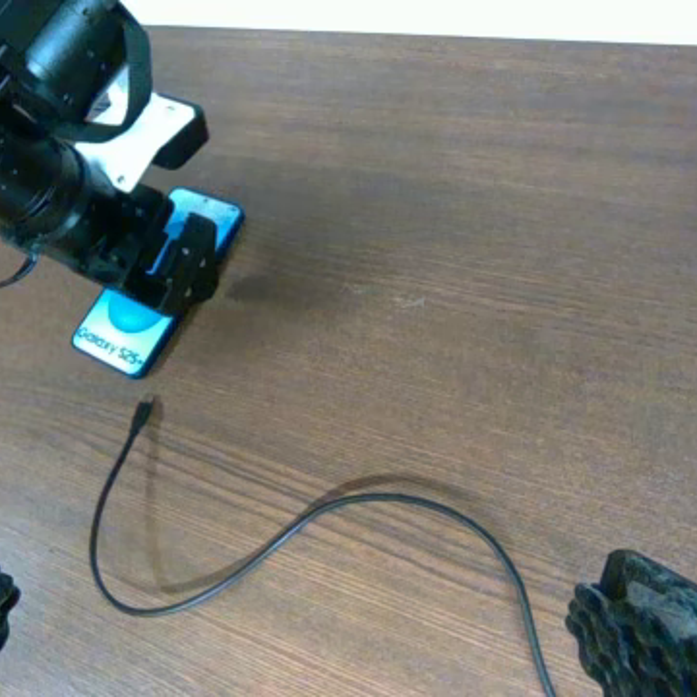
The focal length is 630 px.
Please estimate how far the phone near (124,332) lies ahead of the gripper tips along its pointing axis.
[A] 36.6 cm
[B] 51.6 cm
[A]
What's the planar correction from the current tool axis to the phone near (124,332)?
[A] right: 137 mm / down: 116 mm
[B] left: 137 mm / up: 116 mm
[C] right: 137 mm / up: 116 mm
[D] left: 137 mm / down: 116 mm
[D]
